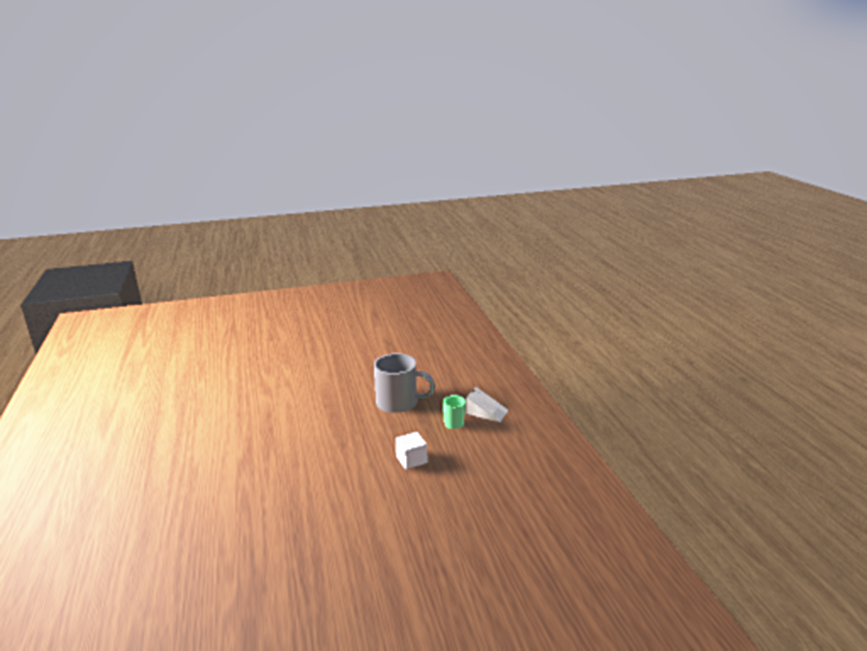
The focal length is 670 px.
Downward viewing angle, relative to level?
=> 26 degrees
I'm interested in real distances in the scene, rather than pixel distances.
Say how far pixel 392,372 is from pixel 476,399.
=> 7 inches
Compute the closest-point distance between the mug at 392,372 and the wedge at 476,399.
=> 2 inches
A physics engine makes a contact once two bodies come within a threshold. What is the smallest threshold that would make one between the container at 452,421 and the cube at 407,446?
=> 3 inches
